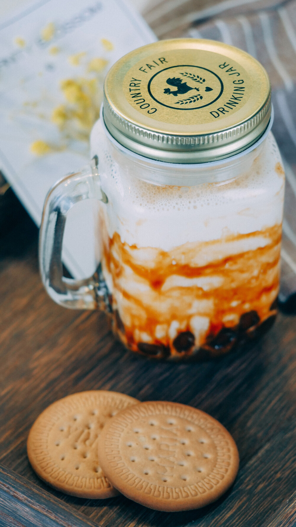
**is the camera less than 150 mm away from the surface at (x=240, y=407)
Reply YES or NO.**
NO.

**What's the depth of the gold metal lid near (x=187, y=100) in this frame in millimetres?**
316

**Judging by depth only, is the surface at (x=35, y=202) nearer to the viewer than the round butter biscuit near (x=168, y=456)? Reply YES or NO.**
NO.

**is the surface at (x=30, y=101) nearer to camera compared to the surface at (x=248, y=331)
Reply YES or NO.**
NO.

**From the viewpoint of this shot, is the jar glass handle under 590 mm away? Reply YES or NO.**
YES.

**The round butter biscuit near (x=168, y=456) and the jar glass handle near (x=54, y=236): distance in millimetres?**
113

